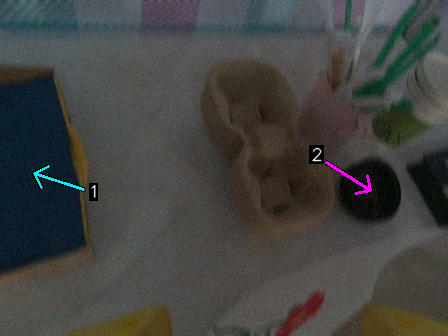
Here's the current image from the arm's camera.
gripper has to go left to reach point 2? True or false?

False.

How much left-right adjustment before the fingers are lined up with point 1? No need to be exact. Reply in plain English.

About 23 cm to the left, I think.

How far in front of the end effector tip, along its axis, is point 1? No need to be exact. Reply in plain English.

About 23 cm.

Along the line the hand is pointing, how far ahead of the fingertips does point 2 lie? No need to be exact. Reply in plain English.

It's 36 cm.

